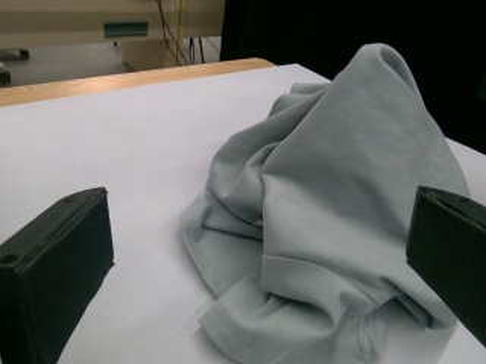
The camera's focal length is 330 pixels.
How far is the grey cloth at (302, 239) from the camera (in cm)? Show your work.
Real size ≈ 19.5 cm
Edge pixels: (211, 287), (455, 160)
Apparent size = √((455 - 211)² + (287 - 160)²) = 275 px
Depth = focal length · real size / apparent size = 330 · 19.5 / 275 = 23.4 cm
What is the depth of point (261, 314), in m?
0.221
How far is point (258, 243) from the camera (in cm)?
28.0
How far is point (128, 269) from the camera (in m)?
0.241
